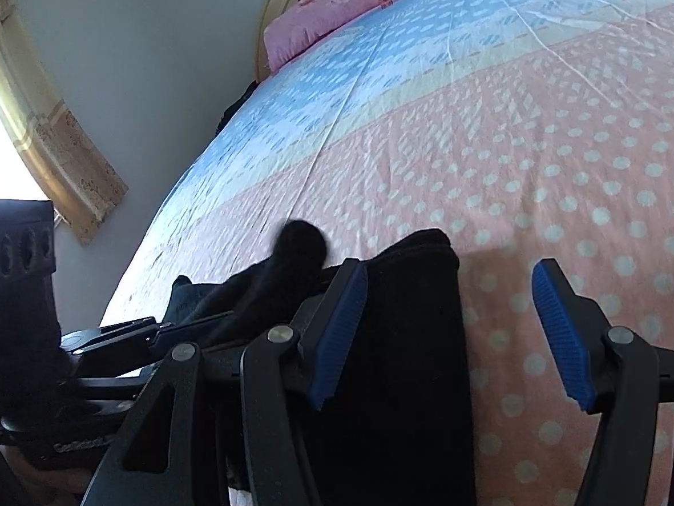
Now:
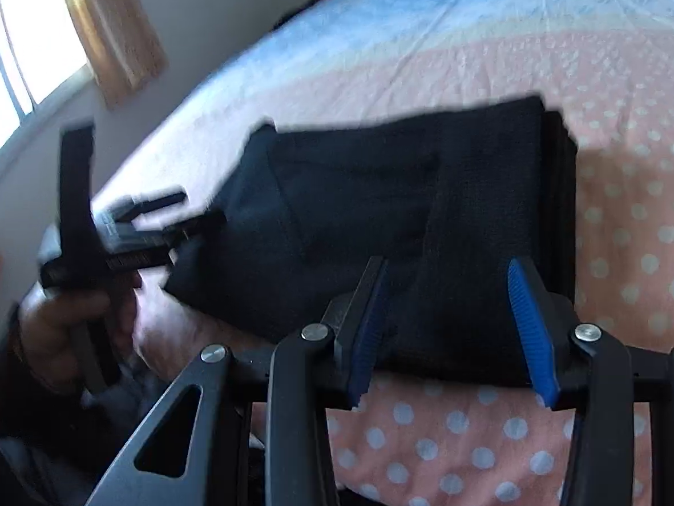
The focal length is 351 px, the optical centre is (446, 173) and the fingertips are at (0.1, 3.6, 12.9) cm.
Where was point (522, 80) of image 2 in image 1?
[422, 160]
